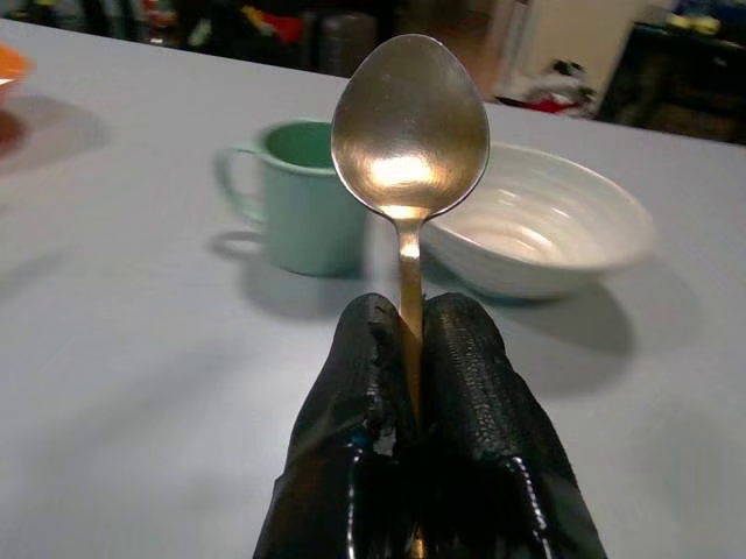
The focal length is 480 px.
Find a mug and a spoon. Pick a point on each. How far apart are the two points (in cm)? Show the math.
Mug: pixel (311, 220), depth ≈ 29.8 cm
Spoon: pixel (410, 131), depth ≈ 13.0 cm
Offset across the image ≈ 4.8 cm
Depth offset = 29.8 - 13.0 = 16.8 cm
Straight-line distance = √(offset across the image² + depth offset²) = √(4.8² + 16.8²) = 17.5 cm
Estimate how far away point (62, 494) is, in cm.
19.6
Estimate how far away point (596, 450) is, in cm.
23.9
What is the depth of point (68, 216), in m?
0.352
